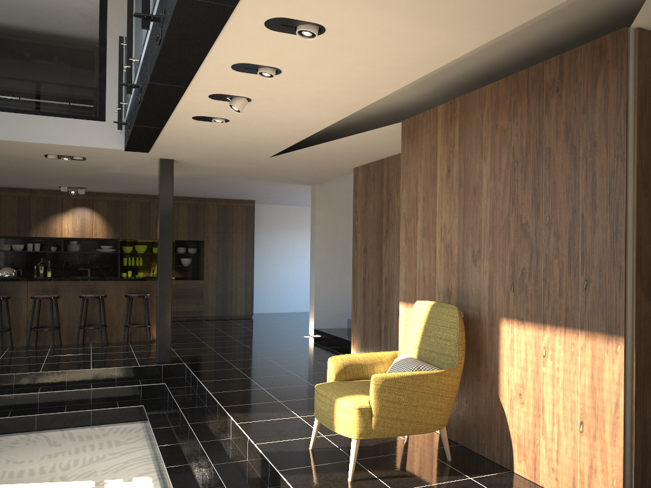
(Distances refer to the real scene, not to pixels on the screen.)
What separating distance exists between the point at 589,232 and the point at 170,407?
5.06m

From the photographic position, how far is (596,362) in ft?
10.4

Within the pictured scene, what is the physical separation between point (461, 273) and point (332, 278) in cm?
574

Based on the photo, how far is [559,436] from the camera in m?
3.42

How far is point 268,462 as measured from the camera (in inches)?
155

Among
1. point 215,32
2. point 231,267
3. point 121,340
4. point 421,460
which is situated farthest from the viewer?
point 231,267

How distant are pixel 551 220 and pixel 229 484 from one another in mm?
2808

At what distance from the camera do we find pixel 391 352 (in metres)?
4.52

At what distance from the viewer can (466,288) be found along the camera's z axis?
4273mm

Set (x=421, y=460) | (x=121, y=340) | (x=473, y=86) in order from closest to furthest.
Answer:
(x=421, y=460) < (x=473, y=86) < (x=121, y=340)

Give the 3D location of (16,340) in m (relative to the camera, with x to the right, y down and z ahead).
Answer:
(-4.68, 1.35, 8.54)

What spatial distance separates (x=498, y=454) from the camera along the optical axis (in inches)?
155

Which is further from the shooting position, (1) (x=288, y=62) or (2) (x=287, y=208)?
(2) (x=287, y=208)

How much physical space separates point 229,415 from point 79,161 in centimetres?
461

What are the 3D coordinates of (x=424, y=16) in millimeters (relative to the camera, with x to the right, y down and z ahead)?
(520, -1228, 2946)

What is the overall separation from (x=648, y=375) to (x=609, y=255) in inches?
26.9

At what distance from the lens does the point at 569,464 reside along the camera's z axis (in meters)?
3.34

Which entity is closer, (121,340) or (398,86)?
(398,86)

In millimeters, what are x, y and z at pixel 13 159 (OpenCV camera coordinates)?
(-4257, -1255, 7695)

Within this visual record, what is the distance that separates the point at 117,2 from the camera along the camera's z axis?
681cm

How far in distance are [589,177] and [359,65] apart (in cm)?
159

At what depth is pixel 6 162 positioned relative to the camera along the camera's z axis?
312 inches

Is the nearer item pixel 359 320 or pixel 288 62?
pixel 288 62
